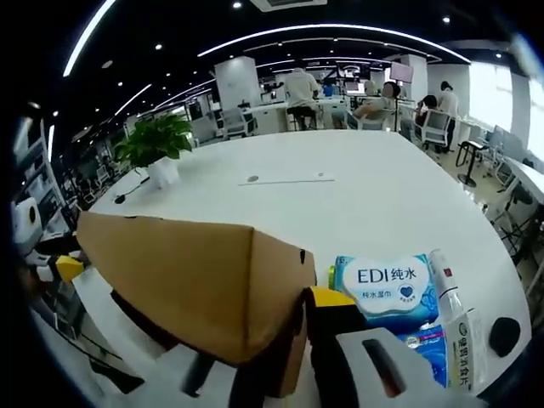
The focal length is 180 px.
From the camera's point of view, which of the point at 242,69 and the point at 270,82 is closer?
the point at 242,69

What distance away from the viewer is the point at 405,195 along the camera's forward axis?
38.9cm

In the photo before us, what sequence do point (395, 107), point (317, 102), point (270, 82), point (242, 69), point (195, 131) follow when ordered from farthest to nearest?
1. point (270, 82)
2. point (242, 69)
3. point (195, 131)
4. point (317, 102)
5. point (395, 107)

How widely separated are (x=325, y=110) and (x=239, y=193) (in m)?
2.675

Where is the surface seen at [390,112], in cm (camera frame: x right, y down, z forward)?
(133.4, -121.4, 177.3)

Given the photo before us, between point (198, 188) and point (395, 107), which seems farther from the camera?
point (395, 107)

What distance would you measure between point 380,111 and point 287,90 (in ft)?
4.302

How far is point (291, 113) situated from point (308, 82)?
0.552 metres

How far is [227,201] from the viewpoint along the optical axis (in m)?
0.477

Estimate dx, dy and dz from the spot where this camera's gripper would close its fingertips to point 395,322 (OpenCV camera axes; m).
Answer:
(0.108, 0.070, 0.011)

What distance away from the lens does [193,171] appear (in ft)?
2.418

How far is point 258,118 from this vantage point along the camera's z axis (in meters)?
2.858

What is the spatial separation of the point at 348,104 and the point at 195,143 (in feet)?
8.812

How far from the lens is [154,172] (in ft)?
1.985

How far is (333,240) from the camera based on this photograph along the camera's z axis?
318mm

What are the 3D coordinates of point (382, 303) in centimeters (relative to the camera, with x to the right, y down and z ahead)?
(10.3, 10.2, 15.2)

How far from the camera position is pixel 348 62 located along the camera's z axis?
7.320 ft

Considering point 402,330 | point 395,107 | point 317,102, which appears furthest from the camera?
point 317,102

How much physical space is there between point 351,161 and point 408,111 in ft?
10.174

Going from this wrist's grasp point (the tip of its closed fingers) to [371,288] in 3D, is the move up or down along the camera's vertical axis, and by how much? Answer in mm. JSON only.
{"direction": "down", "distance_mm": 34}

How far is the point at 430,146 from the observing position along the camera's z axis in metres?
2.187

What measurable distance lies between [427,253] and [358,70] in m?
3.392

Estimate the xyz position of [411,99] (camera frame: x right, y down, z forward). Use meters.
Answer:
(2.398, -2.073, 2.317)

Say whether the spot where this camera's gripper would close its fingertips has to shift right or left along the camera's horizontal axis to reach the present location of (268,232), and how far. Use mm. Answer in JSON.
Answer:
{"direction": "left", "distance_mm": 47}

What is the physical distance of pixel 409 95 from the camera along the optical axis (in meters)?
2.302

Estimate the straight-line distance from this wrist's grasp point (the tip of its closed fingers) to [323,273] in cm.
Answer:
15.5

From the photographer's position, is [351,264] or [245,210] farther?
[245,210]
